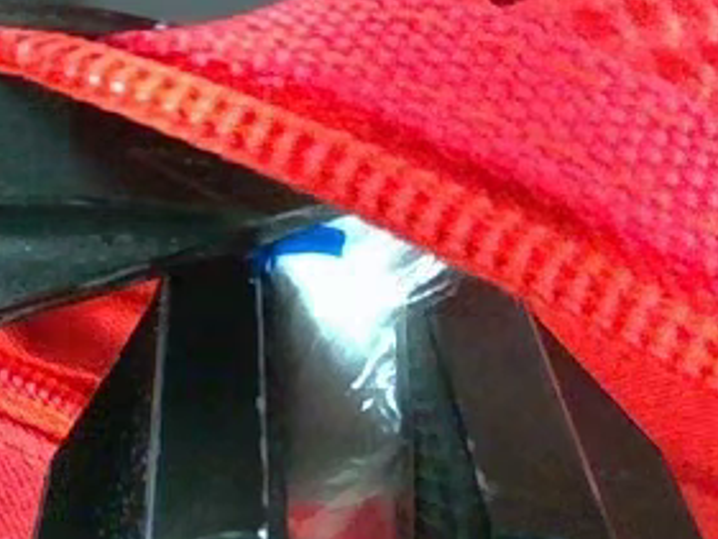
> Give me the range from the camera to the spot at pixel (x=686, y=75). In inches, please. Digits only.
3.3
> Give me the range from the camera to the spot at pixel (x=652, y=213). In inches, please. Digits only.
2.5
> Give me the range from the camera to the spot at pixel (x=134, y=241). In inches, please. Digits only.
2.3
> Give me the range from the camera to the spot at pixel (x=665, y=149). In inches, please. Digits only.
2.6
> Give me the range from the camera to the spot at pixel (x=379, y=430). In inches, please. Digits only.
3.2
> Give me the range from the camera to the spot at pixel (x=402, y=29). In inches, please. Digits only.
2.5
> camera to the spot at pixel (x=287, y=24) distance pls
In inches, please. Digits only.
2.4
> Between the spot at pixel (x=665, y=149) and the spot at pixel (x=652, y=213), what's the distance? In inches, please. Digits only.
0.2
